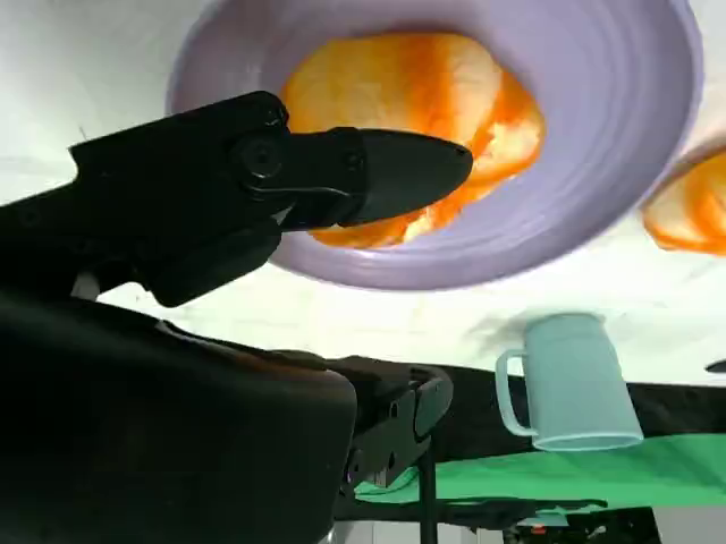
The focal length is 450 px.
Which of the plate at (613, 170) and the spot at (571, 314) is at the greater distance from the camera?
the spot at (571, 314)
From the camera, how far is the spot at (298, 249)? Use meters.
roughly 0.249 m
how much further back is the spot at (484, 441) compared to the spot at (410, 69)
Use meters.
roughly 0.557 m
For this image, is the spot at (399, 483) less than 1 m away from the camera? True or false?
true
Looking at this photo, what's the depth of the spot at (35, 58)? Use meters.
roughly 0.170 m
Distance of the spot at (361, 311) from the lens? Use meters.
roughly 0.362 m
